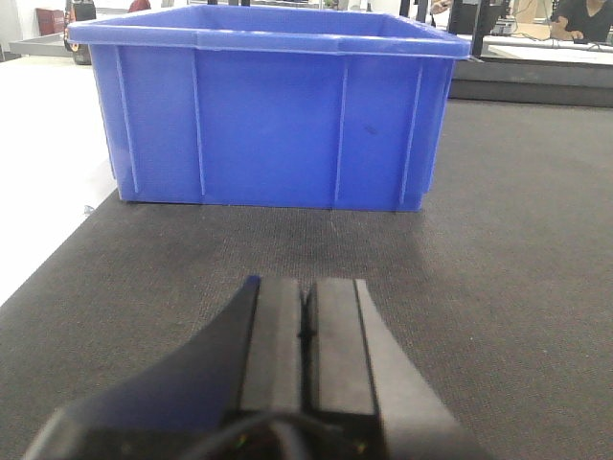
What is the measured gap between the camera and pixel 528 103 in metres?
1.008

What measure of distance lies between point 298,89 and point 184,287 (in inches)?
8.04

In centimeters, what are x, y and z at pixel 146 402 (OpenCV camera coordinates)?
(-2.0, 2.6, 6.5)

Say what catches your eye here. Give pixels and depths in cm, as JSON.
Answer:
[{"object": "blue bin", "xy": [269, 126], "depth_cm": 45.2}]

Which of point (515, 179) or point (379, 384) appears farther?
point (515, 179)

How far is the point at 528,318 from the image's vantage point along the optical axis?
33.8cm

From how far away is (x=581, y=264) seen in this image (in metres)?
0.414

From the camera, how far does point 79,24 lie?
41.7 centimetres

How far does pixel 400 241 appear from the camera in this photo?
0.435m

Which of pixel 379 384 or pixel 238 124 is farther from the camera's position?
pixel 238 124

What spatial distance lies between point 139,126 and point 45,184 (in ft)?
0.692

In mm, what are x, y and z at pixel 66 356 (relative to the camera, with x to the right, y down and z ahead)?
(-137, 89, 288)

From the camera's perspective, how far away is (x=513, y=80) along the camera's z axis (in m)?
1.000

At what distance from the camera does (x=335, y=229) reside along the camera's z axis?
0.451 m

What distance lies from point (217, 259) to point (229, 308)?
11.70 inches

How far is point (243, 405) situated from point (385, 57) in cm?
39.8

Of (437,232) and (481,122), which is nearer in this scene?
(437,232)

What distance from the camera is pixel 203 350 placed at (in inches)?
3.27
